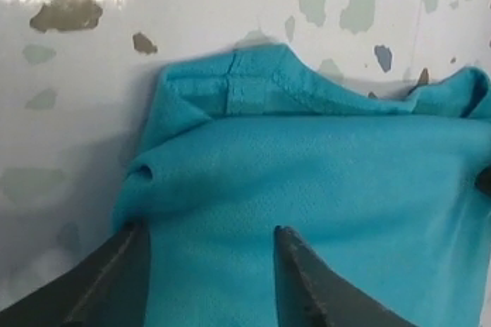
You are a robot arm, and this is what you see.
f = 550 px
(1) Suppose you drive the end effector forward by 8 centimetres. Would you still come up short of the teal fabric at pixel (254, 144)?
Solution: nope
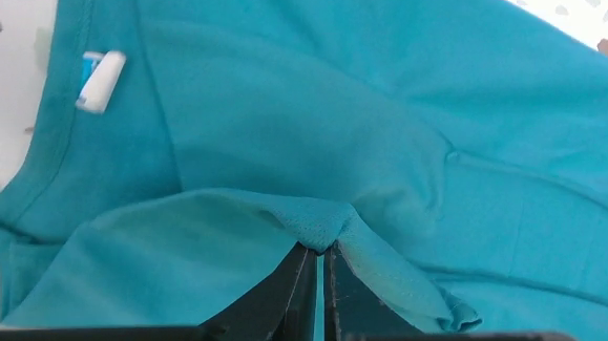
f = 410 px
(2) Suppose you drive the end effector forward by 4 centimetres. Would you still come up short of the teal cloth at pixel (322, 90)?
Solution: yep
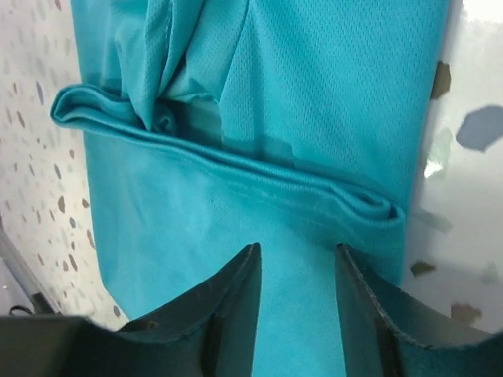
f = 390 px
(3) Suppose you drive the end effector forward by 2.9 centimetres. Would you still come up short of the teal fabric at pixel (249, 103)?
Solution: yep
